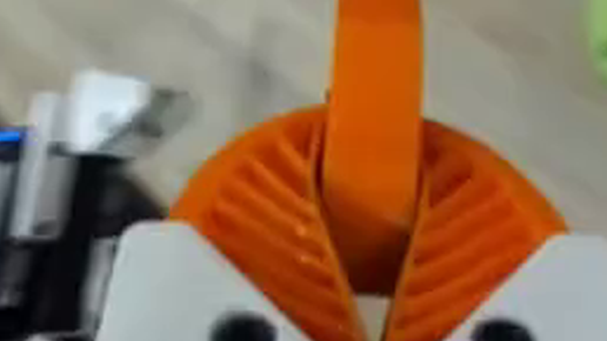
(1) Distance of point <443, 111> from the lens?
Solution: 493 millimetres.
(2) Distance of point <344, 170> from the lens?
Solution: 149 millimetres.
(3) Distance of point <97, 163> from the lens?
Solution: 443 millimetres.
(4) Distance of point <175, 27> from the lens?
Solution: 680 millimetres.
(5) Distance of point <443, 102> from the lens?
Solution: 493 millimetres.
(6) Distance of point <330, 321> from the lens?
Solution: 125 millimetres.
